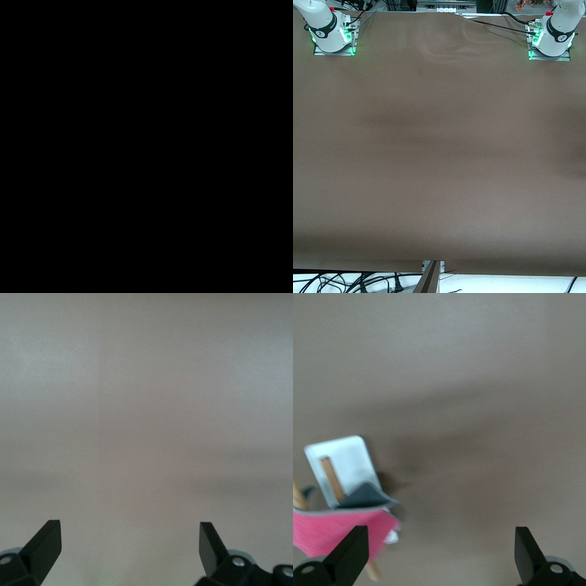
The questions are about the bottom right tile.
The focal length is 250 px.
How far away from the fingertips is the towel located at (329,531)?
(a) 271 mm
(b) 497 mm
(c) 912 mm
(d) 1673 mm
a
